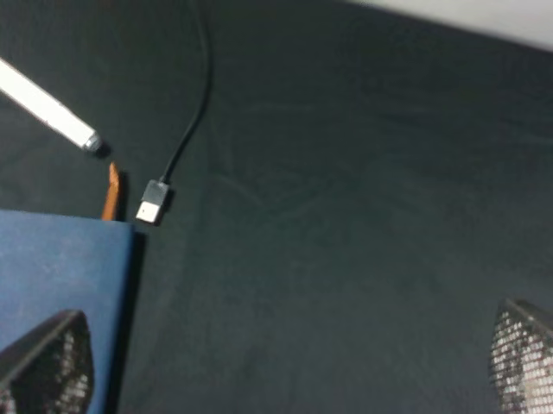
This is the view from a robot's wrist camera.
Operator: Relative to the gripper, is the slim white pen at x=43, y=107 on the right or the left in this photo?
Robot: left
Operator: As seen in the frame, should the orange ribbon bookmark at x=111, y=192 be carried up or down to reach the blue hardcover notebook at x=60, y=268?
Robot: down
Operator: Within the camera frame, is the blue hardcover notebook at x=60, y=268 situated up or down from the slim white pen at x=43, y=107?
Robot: down
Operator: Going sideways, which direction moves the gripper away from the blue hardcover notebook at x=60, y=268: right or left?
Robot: right
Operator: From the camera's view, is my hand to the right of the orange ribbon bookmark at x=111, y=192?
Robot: yep
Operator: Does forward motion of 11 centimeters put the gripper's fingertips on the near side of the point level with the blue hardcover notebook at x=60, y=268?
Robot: yep
